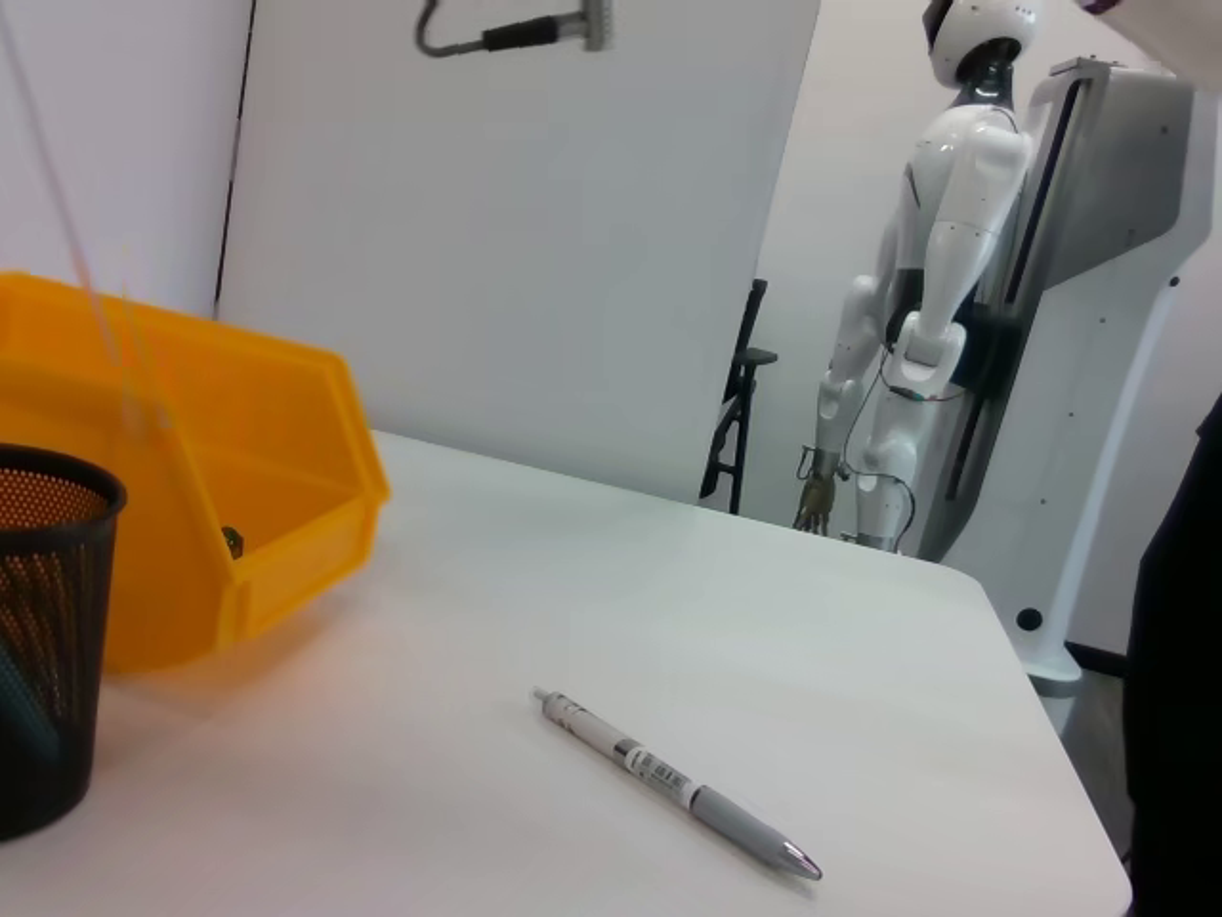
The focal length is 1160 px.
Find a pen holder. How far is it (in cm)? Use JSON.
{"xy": [62, 505], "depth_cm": 39.9}
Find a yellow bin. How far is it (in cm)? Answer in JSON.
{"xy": [226, 425], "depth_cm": 56.8}
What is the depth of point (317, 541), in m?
0.502
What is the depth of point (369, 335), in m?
0.916
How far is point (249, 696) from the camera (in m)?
0.476
